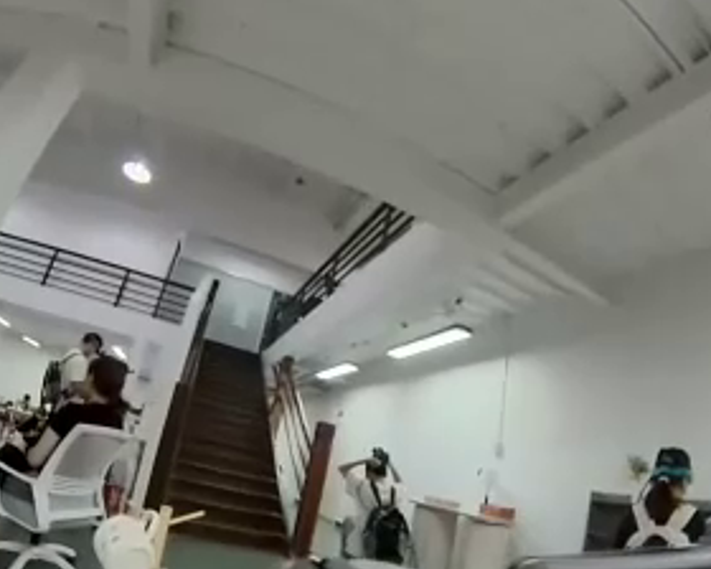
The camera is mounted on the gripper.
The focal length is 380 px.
### distance from point (455, 481) to point (399, 92)?
Options: 471cm | 1118cm | 306cm | 726cm
306cm

### Of point (478, 102) and point (552, 420), which sits deeper in the scene?
Options: point (478, 102) | point (552, 420)
point (552, 420)

### Depth reading at point (394, 262)?
Options: 555cm | 325cm | 948cm
325cm

### Quick check: how far is point (95, 326) from point (552, 420)?
Options: 658cm | 337cm | 172cm
658cm

### 400cm — is point (399, 92) closer than that to the camera?
Options: Yes | No
Yes

